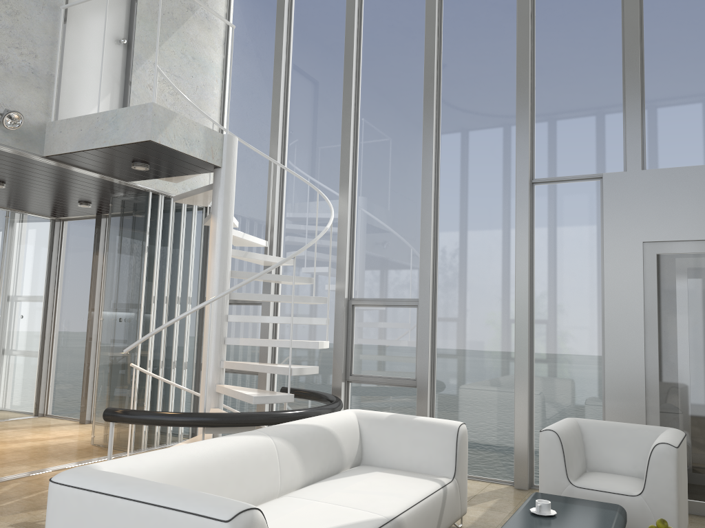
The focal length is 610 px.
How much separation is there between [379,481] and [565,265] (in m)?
2.69

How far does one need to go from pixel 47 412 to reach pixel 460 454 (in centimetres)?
642

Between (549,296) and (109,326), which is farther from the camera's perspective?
(109,326)

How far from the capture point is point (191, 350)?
22.8ft

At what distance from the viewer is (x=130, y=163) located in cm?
536

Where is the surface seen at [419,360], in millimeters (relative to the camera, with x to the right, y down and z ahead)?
(633, 911, 5753)

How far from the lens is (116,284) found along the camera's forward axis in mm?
6508

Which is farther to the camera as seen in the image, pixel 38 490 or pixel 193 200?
pixel 193 200

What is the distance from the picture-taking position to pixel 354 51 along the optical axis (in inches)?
255

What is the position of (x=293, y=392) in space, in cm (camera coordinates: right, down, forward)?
(-59, 129, 611)

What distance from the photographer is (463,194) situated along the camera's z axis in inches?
231

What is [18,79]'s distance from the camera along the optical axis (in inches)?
199

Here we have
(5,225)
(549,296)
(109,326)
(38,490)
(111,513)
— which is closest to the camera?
(111,513)

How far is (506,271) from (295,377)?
2.49 metres

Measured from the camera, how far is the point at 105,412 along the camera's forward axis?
4.28 metres

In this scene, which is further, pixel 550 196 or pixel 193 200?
pixel 193 200

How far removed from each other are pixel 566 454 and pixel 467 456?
647 millimetres

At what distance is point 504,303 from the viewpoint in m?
5.56

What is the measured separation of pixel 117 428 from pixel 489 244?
13.7ft

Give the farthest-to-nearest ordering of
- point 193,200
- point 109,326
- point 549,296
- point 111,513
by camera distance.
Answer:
point 109,326
point 193,200
point 549,296
point 111,513

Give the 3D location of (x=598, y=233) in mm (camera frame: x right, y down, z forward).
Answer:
(2117, -264, 5251)

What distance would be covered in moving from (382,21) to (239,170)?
7.59ft

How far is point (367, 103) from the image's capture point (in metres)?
6.45
